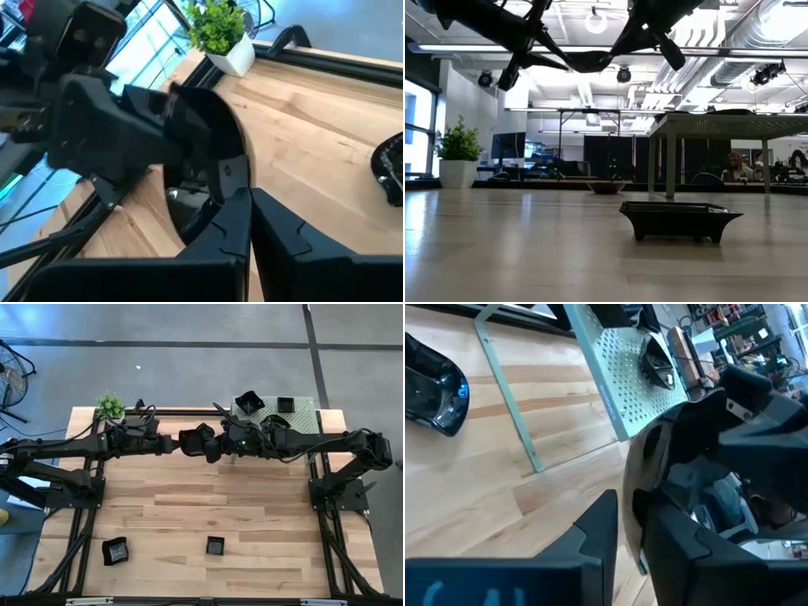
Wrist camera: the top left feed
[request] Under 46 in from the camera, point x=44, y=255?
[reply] Yes
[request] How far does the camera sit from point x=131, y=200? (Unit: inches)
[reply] Roughly 22.2 in
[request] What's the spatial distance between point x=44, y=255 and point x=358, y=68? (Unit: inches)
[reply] Roughly 27.2 in
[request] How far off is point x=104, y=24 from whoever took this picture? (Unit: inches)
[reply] Roughly 7.8 in
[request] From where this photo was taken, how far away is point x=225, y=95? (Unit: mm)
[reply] Roughly 561 mm
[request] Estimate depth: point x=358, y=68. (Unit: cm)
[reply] Roughly 39.5 cm
